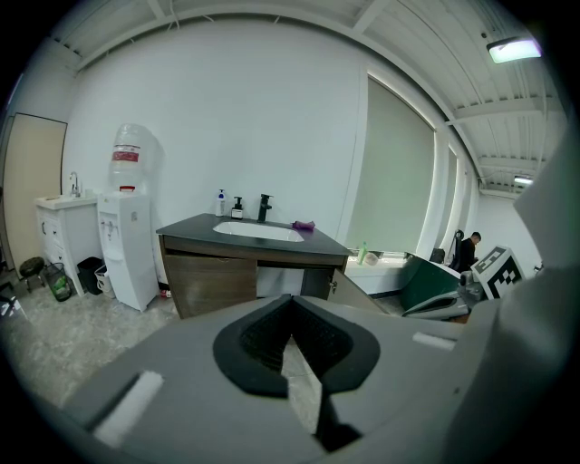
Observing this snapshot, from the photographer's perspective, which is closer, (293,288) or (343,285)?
(343,285)

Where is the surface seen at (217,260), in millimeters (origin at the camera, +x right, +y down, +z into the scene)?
(-273, 111, 469)

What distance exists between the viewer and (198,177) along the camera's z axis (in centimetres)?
76.6

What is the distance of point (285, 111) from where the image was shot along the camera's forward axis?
76.1cm

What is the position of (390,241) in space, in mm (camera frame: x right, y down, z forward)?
(1243, 133, 1475)

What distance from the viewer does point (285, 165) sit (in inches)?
33.99

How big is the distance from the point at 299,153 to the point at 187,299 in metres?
1.05

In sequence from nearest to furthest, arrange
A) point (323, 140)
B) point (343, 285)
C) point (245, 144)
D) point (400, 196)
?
point (343, 285), point (245, 144), point (323, 140), point (400, 196)

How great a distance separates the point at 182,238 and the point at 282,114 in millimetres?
951

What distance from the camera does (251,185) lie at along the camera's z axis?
0.85 metres

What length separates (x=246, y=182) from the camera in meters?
0.84

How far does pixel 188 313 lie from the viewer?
49.6 centimetres

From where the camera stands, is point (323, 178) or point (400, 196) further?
point (400, 196)

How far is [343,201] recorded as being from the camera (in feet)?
3.35

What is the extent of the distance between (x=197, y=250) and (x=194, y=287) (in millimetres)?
174

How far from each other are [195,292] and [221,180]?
67.2 cm

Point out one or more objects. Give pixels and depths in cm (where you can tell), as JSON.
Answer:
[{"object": "white water dispenser", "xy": [127, 237]}, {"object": "black tap", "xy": [264, 207], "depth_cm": 83.0}, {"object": "person", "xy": [467, 250]}, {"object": "dark-topped sink cabinet", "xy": [246, 241], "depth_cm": 49.9}, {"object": "purple cloth", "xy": [303, 225], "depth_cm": 89.4}]

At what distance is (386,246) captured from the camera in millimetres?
1478
